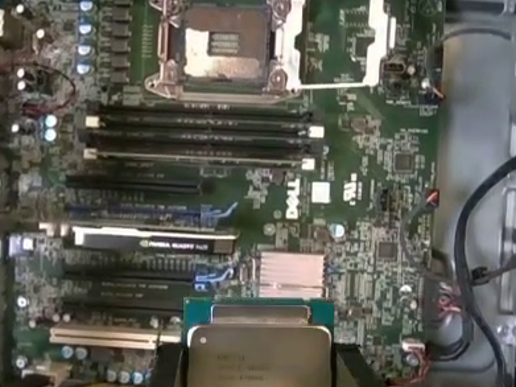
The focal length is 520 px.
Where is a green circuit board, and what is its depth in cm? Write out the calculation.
Location: (246, 118)
Edges: (9, 143), (436, 147)
Size in the image = sqrt((436 - 9)^2 + (147 - 143)^2) = 427 px
Real size ≈ 28.6 cm
Depth = focal length * real size / size in the image = 520 * 28.6 / 427 = 34.8 cm
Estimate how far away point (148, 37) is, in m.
0.346
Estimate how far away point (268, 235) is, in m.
0.348
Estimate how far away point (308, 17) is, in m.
0.341
